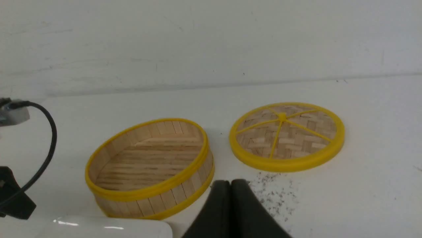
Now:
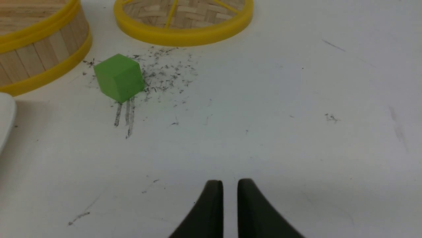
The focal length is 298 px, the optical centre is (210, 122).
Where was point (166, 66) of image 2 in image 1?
[272, 193]
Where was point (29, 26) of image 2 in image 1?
[180, 172]
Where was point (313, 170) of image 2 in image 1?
out of view
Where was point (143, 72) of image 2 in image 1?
[255, 198]
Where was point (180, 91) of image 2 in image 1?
[285, 219]
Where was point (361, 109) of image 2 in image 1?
out of view
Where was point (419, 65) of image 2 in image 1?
out of view
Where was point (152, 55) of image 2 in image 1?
[260, 180]
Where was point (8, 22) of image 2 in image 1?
[159, 155]
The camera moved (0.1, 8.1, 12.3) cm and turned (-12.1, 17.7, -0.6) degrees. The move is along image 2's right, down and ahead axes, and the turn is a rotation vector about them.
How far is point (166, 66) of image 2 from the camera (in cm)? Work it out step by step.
Match in image 1: (272, 193)
Lens distortion: small
Corrected for the turn = (272, 193) rotated by (12.1, -17.7, 0.6) degrees = (178, 128)
Shift in y = 128 − 66 = 62 px
Pixels from centre = 128 − 122 = 6 px
Depth = (focal length × move down − pixels from centre × move ahead) / shift = (298 × 8.1 − 6 × 12.3) / 62 = (2413.8 − 73.8) / 62 = 2340 / 62 = 37.7 cm
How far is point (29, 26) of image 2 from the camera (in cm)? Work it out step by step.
Match in image 1: (180, 172)
Lens distortion: small
Corrected for the turn = (180, 172) rotated by (12.1, -17.7, 0.6) degrees = (81, 109)
Shift in y = 109 − 26 = 83 px
Pixels from centre = 109 − 122 = -13 px
Depth = (focal length × move down − pixels from centre × move ahead) / shift = (298 × 8.1 − (-13) × 12.3) / 83 = (2413.8 − (-159.9)) / 83 = 2573.7 / 83 = 31.0 cm
